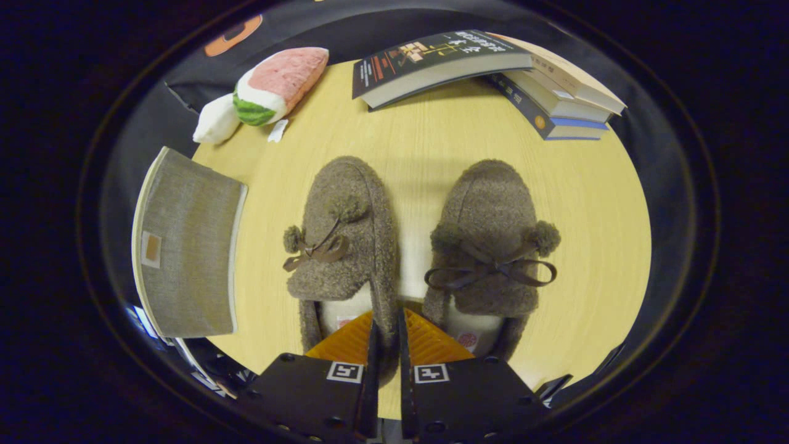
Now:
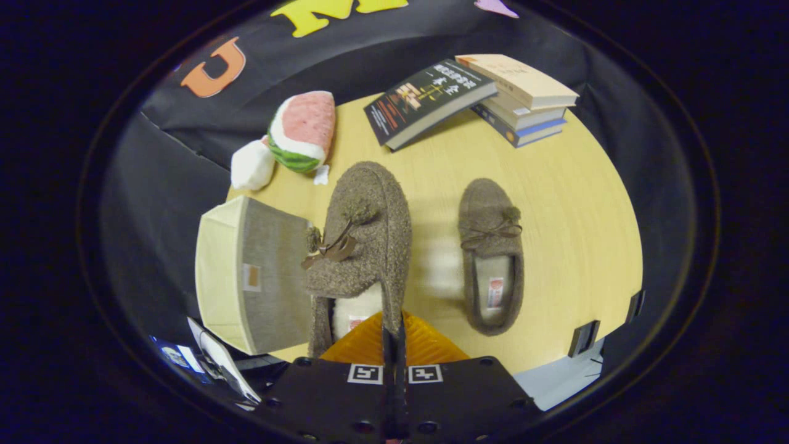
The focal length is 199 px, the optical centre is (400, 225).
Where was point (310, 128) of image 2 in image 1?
[279, 77]
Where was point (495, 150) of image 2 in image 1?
[517, 136]
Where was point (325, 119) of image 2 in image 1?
[304, 70]
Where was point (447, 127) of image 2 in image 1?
[454, 95]
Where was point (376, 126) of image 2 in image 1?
[359, 78]
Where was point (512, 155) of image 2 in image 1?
[538, 147]
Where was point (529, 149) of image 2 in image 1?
[561, 147]
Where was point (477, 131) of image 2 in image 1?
[494, 108]
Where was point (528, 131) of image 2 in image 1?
[566, 122]
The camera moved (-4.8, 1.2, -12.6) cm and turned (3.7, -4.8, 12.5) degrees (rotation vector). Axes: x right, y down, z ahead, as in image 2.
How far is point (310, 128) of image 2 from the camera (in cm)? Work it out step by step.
Match in image 1: (279, 77)
Lens distortion: too large to triangulate
Estimated depth ≈ 33.7 cm
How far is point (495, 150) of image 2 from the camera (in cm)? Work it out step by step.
Match in image 1: (517, 136)
Lens distortion: too large to triangulate
Estimated depth ≈ 32.0 cm
